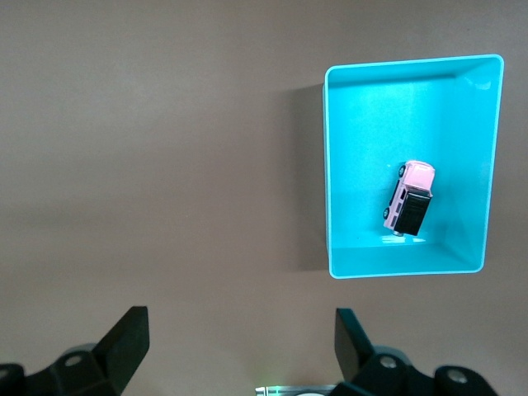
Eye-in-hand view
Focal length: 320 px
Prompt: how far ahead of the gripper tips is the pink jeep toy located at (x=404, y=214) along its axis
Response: Looks like 13.1 inches.

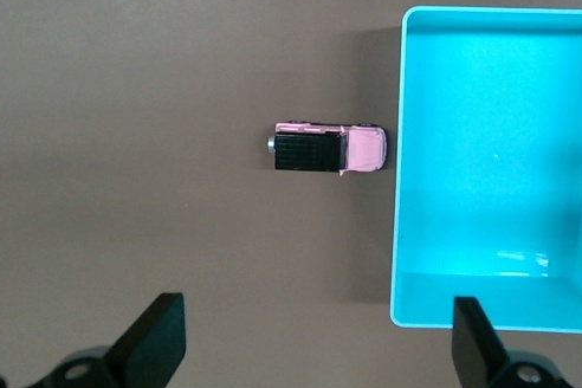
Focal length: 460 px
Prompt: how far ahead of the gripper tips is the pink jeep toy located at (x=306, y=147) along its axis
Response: Looks like 12.4 inches.

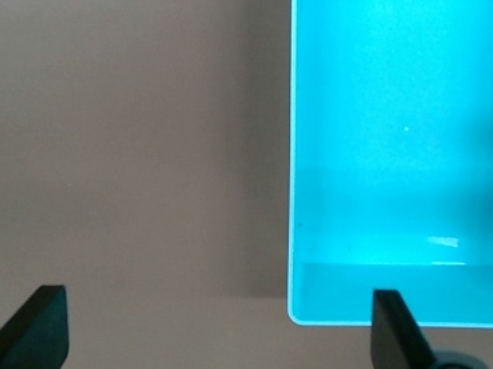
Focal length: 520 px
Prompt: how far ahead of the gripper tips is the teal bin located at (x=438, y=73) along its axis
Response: Looks like 12.9 inches.

